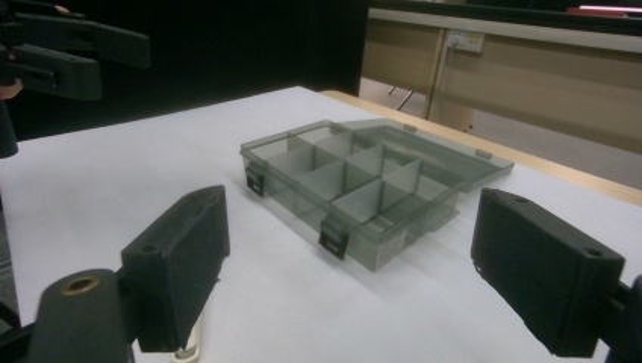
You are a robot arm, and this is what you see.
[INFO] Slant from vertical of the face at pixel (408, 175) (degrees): 2 deg
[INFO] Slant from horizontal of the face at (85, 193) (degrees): 0 deg
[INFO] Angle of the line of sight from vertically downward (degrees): 59 deg
